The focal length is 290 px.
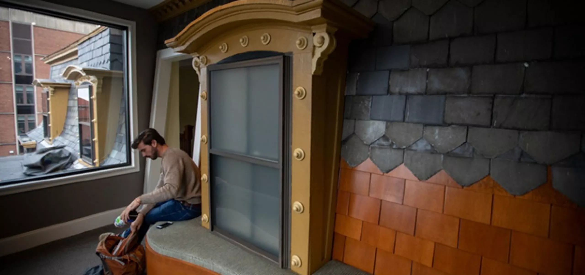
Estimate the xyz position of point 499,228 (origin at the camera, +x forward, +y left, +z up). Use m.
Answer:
(1.11, -0.80, -0.35)

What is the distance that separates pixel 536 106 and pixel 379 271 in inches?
37.6

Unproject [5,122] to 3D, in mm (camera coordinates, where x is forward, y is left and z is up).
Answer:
(2617, 2593, 134)

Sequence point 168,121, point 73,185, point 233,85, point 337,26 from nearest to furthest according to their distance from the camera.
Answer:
point 337,26 → point 233,85 → point 73,185 → point 168,121

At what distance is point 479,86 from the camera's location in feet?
3.76

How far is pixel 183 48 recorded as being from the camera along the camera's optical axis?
6.16ft

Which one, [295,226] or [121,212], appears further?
[121,212]

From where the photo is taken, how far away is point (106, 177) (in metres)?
3.11

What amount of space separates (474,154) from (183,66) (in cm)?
420

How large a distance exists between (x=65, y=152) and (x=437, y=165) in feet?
11.5

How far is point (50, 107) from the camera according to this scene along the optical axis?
2.96 m

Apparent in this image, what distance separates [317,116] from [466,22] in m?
0.72

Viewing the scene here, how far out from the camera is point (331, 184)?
1.50m

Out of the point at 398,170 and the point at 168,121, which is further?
the point at 168,121

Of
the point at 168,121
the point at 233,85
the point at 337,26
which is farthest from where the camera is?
the point at 168,121

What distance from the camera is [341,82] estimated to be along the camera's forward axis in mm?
1470

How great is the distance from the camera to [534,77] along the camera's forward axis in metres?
1.04

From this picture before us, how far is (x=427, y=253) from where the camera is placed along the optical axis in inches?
49.9

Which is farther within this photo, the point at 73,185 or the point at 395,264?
the point at 73,185

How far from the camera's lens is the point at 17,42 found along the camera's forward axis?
8.57ft

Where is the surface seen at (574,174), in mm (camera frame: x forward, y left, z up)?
(990, -965, -125)

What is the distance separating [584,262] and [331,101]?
1.10 m

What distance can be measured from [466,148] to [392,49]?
0.55 metres
